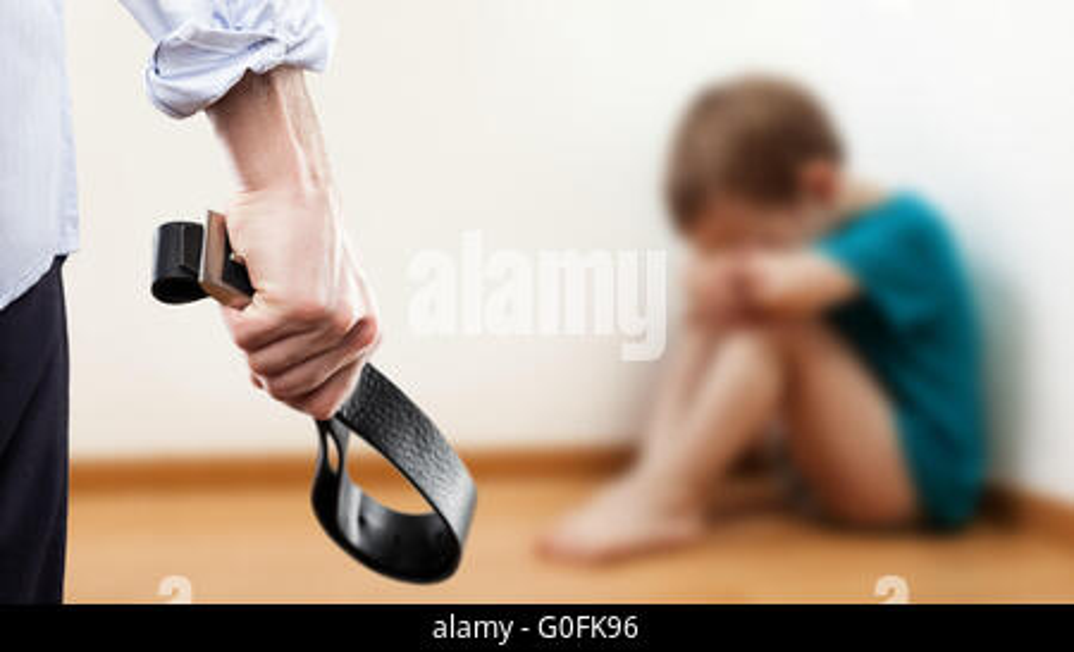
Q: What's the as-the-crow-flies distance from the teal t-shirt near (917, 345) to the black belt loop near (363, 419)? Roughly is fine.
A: approx. 1.0 meters
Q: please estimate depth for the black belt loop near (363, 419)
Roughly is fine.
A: approx. 1.0 meters
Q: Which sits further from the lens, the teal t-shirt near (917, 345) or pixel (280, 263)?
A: the teal t-shirt near (917, 345)
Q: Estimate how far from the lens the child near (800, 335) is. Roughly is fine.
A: approx. 1.8 meters
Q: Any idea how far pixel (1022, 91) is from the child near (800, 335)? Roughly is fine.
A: approx. 0.4 meters
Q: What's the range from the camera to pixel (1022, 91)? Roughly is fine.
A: approx. 1.8 meters
